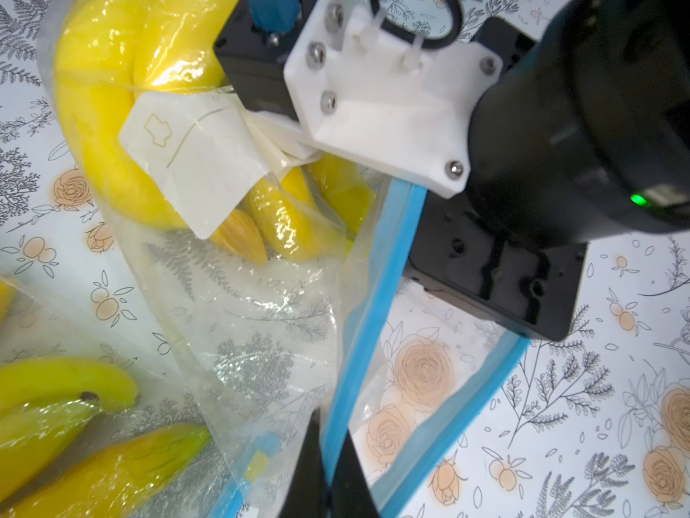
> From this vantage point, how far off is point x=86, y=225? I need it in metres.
The depth of point x=86, y=225 is 0.175 metres.
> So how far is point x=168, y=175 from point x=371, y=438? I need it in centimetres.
The 3D distance between point x=168, y=175 and point x=371, y=438 comes to 17.1 centimetres.
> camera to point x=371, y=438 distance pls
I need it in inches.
Measured from the camera, point x=371, y=438 is 6.8 inches away.
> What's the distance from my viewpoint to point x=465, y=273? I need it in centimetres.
The camera is separated from point x=465, y=273 by 10.3 centimetres.
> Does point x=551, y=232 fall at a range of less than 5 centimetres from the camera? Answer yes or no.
No
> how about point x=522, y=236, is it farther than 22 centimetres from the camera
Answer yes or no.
No
